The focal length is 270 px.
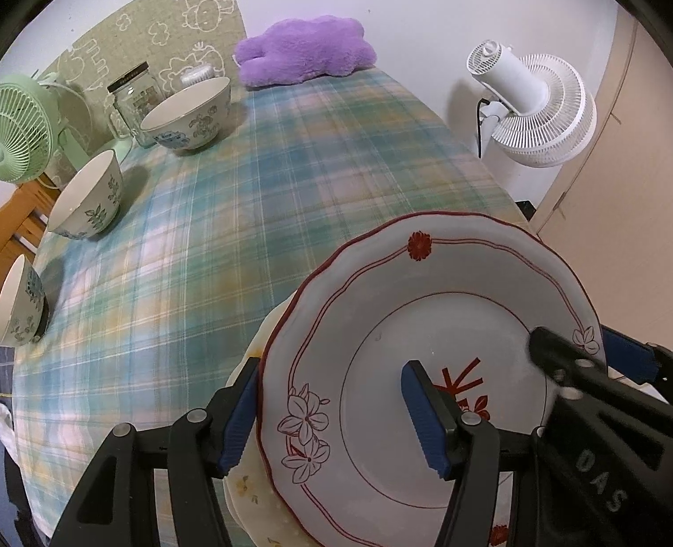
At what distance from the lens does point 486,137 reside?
46.0 cm

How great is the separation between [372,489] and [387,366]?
6.2 cm

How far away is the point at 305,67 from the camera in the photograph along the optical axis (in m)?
0.335

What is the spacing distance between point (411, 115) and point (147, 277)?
1.104 ft

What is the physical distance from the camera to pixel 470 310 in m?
0.123

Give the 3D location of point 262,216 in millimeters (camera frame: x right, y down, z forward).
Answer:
(-62, -48, 219)

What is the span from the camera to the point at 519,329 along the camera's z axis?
11.7 centimetres

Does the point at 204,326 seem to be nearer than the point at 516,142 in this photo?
Yes

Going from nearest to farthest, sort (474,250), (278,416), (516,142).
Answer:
(278,416)
(474,250)
(516,142)

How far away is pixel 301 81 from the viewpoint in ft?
1.167

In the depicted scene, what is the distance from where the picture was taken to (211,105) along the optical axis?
0.231 meters

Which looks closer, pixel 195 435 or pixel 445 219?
pixel 195 435

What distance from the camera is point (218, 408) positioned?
0.075 m

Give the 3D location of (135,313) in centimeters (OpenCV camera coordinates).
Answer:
(-17.3, 3.1, 18.6)

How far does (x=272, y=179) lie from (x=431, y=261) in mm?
181

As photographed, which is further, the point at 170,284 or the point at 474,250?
the point at 170,284

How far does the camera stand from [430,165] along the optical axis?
23.6cm

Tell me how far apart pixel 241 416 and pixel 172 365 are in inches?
4.81

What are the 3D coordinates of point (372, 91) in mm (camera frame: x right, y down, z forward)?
(51, -260, 324)

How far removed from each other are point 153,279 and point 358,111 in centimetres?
29.3

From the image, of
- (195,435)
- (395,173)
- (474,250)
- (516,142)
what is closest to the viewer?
(195,435)

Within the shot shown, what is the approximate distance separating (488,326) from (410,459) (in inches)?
2.99

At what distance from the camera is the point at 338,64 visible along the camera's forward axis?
34.2 cm
